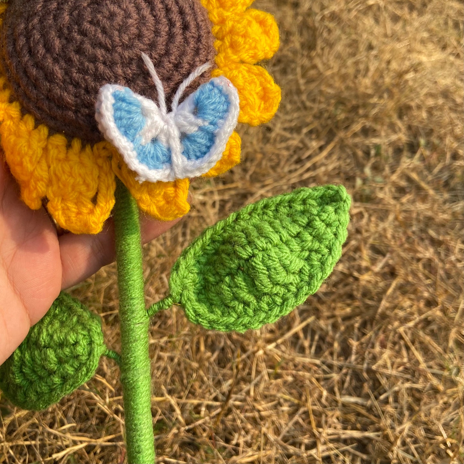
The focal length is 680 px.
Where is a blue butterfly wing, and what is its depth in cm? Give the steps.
Position in the image: (213, 128)
Edge pixels: (192, 176), (224, 78)
Apparent size = sqrt((224 - 192)**2 + (176 - 78)**2) = 103 px
Actual size ~ 4.7 cm
Distance = focal length * actual size / apparent size = 680 * 4.7 / 103 = 31.0 cm
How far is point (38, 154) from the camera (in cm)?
31.8
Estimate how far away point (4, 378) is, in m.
0.366
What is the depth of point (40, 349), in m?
0.350
